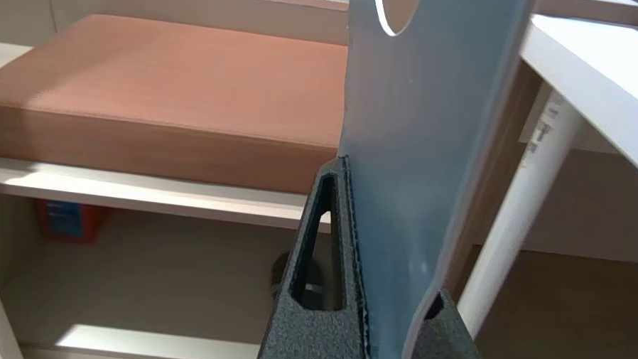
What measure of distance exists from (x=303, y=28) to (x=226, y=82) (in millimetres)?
308

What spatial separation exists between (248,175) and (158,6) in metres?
0.520

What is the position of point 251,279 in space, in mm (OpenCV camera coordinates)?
(-143, 211, 962)

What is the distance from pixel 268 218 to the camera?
612mm

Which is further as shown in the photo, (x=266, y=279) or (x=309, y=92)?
(x=266, y=279)

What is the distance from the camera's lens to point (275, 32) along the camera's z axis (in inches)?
38.23

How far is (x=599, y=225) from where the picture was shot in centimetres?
124.6

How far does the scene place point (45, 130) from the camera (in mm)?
613

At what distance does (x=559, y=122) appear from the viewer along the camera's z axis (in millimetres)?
456

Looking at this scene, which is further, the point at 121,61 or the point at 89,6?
the point at 89,6

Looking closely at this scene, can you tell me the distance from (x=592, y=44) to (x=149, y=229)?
36.73 inches

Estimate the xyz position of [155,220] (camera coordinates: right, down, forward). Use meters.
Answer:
(-0.388, 0.098, 1.072)

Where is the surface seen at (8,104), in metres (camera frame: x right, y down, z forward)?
(-0.412, -0.099, 0.598)

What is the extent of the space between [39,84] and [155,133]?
193 mm

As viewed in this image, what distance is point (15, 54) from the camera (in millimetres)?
933

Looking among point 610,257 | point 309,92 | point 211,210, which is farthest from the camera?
point 610,257

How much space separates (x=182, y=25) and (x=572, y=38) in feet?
2.482

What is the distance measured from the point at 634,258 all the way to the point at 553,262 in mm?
284

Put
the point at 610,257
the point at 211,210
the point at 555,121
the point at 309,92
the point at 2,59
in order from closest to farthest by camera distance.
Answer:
the point at 555,121 → the point at 211,210 → the point at 309,92 → the point at 2,59 → the point at 610,257

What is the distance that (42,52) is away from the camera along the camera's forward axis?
0.733 metres

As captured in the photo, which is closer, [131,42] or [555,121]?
[555,121]

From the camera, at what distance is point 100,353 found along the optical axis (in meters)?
0.792

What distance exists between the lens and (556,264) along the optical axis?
1.225 meters
